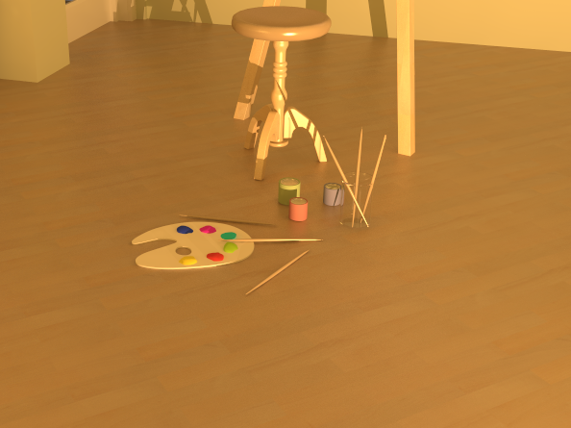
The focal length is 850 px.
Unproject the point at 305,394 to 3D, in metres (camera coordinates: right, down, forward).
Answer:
(0.04, 0.41, 1.96)

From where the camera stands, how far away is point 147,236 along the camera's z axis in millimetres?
2619

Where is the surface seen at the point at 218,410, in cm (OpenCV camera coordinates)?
(-15, 44, 190)

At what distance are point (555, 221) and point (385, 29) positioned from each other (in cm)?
238

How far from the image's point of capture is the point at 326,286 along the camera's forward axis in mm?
2399

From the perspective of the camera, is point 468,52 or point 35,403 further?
point 468,52

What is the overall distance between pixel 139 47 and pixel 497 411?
326 centimetres

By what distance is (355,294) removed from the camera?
2363 mm

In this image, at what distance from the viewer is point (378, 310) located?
2297 millimetres

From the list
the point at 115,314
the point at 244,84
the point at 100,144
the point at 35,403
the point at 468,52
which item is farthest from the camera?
the point at 468,52

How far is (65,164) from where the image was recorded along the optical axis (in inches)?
123

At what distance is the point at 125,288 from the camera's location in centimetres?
235

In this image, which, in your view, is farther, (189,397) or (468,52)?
(468,52)

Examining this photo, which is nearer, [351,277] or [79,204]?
[351,277]

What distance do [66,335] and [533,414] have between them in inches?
44.3

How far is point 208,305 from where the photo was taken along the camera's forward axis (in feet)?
7.50

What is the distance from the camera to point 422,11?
4830mm

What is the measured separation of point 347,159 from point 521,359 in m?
1.30

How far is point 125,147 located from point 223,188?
0.54 meters

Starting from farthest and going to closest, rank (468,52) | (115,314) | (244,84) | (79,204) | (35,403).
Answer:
(468,52) → (244,84) → (79,204) → (115,314) → (35,403)

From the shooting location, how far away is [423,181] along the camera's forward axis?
3.08 metres

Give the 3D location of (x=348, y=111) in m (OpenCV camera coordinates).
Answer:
(0.27, -0.45, 3.75)

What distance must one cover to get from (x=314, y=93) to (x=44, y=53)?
51.8 inches
